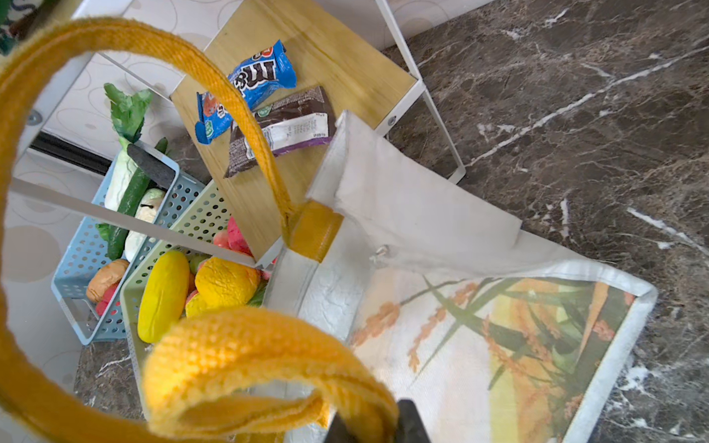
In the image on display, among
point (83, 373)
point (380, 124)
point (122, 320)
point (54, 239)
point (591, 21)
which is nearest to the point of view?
point (380, 124)

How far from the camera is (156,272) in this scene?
1.633 ft

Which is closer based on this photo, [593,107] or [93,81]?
[593,107]

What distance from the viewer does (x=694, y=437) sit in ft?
0.792

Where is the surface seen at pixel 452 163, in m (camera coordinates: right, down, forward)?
(0.123, -0.068, 0.409)

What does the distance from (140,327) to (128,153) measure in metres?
0.294

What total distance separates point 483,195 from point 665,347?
0.207 m

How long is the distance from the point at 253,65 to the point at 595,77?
364 millimetres

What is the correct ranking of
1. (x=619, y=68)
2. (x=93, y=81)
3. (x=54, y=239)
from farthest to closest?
(x=54, y=239), (x=93, y=81), (x=619, y=68)

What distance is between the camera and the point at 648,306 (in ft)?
0.775

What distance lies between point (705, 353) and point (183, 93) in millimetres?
594

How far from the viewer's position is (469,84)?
42.8cm

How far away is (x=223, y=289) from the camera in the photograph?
0.414 metres

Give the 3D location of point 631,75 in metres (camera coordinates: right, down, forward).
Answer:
(0.293, -0.145, 0.335)

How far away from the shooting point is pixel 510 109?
0.391 metres

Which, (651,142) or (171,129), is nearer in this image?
(651,142)

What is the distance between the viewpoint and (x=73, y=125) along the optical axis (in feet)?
2.390

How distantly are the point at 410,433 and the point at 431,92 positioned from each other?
443 millimetres

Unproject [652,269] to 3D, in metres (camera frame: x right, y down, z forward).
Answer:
(0.270, 0.041, 0.283)

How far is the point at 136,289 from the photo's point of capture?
0.545 meters

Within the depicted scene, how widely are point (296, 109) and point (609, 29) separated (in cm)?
36.0

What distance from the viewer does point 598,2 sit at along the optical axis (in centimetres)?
37.3
